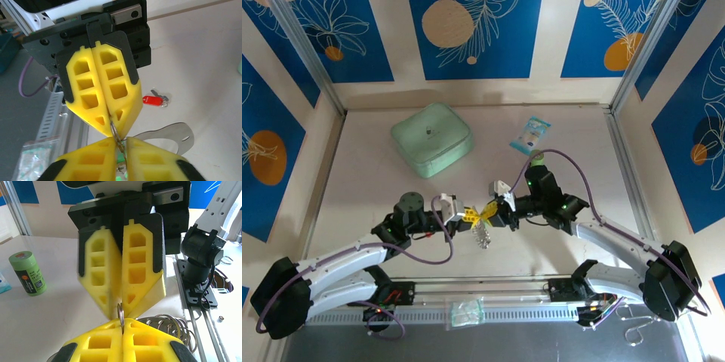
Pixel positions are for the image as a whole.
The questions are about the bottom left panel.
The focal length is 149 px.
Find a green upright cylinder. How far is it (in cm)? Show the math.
Position in the image: (28, 273)
Edge pixels: (18, 252), (39, 294)
Apparent span = √((39 − 18)² + (294 − 252)²) = 47 px
Physical span ≈ 11.4 cm
Depth = focal length × physical span ÷ apparent span = 149 × 11.4 ÷ 47 = 36.1 cm
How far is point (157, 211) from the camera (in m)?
0.12
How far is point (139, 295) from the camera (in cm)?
8.9
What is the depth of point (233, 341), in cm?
28.2
